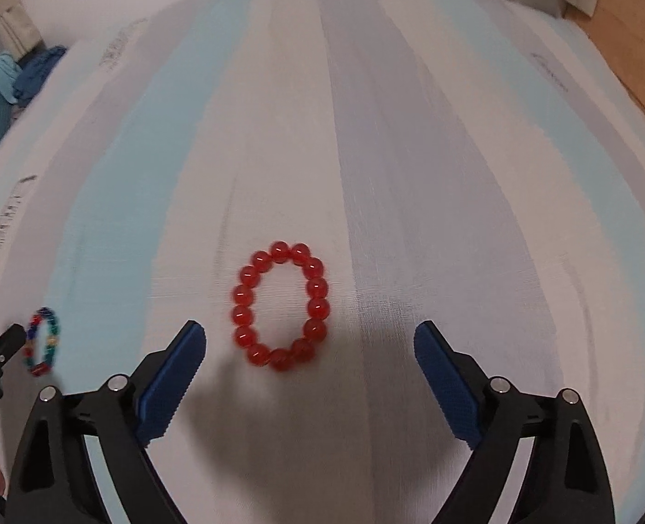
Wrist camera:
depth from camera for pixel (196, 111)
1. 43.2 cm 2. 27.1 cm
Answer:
2. 27.1 cm
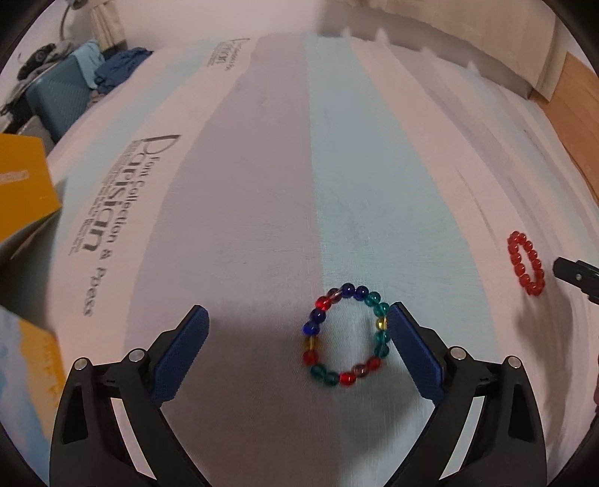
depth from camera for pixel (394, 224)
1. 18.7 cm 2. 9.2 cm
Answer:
1. 18.7 cm
